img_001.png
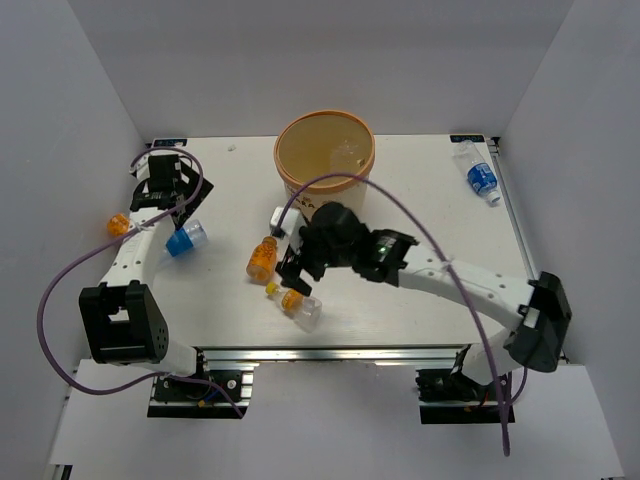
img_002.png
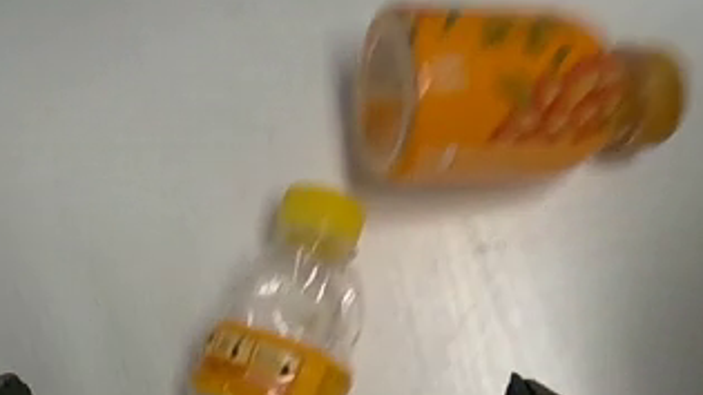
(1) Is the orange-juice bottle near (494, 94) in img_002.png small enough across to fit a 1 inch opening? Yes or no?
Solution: No
